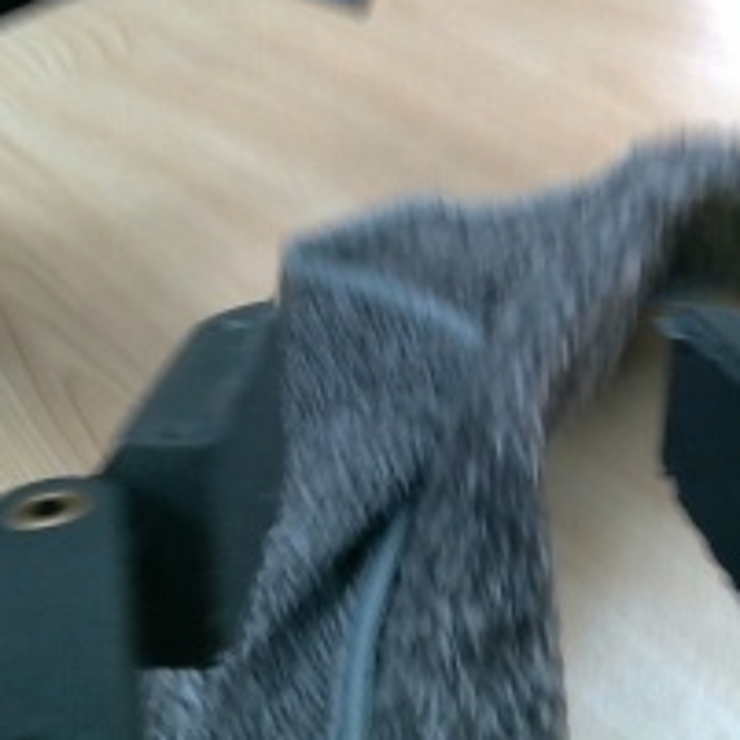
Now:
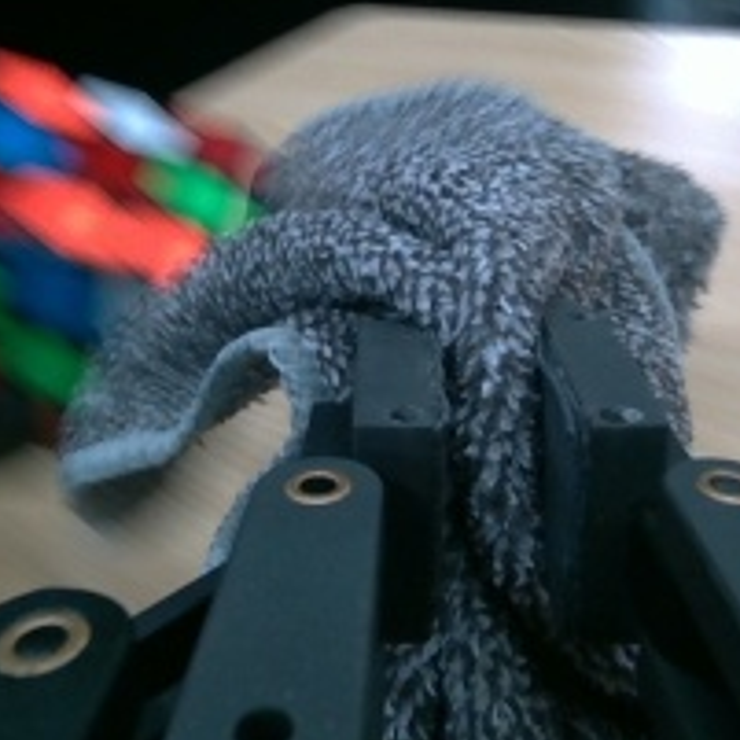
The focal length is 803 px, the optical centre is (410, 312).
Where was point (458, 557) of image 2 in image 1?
moved
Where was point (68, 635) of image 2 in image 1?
on the gripper
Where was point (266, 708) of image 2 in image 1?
on the gripper
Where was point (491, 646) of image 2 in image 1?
moved
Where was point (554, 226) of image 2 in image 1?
out of view
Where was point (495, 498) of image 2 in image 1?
moved
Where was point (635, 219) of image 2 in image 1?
out of view
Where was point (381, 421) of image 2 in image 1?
on the gripper
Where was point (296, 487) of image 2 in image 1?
on the gripper
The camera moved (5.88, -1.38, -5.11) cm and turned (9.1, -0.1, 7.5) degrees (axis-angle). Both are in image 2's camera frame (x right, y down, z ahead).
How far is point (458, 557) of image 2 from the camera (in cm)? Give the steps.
Same point in image 1: it moved, so can't triangulate
Depth ≈ 8.6 cm
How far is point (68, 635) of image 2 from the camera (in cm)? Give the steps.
Same point in image 1: it moves with the camera, so can't triangulate
Depth ≈ 5.5 cm
